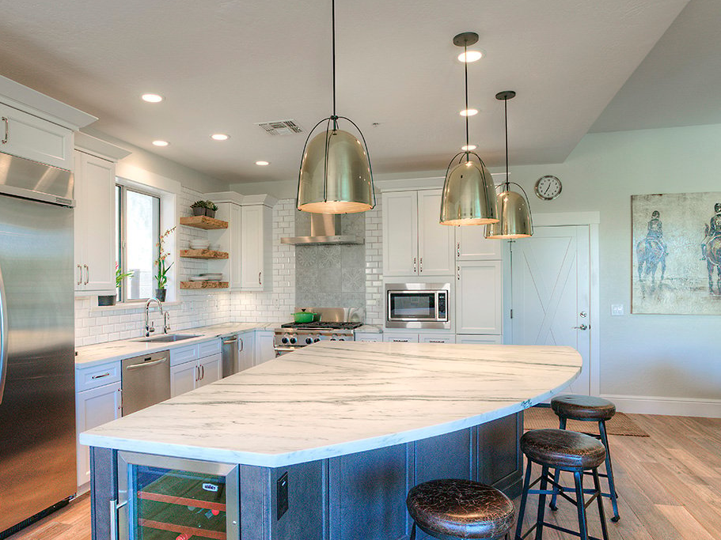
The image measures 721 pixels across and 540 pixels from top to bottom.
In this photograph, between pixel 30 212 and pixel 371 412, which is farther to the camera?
pixel 30 212

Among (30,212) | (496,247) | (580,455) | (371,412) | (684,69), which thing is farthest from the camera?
(496,247)

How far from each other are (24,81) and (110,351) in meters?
1.88

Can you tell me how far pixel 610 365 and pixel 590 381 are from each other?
29 centimetres

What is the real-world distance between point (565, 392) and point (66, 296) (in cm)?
496

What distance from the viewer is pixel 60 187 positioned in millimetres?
2920

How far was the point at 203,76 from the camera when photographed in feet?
9.92

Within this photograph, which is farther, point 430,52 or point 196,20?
point 430,52

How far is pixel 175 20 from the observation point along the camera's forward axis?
93.2 inches

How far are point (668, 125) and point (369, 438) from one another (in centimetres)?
555

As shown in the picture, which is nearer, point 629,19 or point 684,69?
point 629,19

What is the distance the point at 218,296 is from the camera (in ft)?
19.9

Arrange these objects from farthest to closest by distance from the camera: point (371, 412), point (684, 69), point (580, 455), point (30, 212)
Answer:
point (684, 69)
point (30, 212)
point (580, 455)
point (371, 412)

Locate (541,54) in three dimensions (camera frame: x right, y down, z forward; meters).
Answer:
(1.00, -1.20, 2.92)

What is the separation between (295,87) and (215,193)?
9.24ft

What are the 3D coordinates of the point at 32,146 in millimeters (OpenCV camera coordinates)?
(-1924, -723, 2785)

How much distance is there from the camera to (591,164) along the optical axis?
5825 millimetres

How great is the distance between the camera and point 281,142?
15.0ft

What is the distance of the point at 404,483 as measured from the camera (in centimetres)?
232

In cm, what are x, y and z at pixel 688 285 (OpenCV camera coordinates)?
(345, 17, 565)

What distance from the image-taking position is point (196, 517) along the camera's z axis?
1.54 metres

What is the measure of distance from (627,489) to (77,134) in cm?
451

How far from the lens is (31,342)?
2657 millimetres
